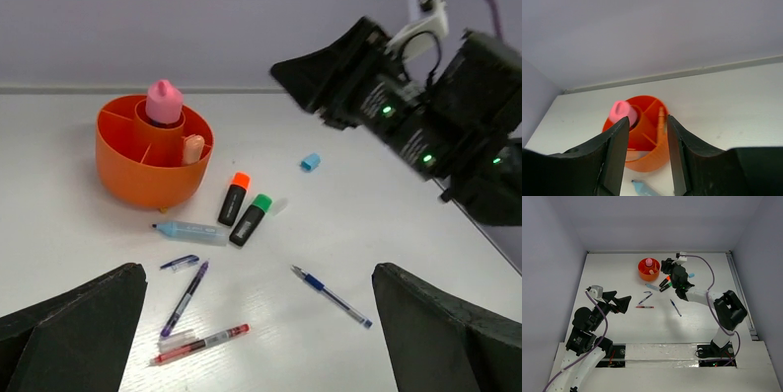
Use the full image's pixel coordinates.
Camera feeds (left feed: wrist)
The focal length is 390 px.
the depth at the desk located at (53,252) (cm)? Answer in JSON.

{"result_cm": 44.2}

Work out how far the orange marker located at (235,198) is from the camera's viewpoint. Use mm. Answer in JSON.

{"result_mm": 582}

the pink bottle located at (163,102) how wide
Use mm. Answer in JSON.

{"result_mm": 43}

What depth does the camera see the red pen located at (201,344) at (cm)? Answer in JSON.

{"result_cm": 42.8}

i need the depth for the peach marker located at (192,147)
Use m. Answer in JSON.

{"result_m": 0.494}

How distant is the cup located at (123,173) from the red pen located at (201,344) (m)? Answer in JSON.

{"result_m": 0.223}

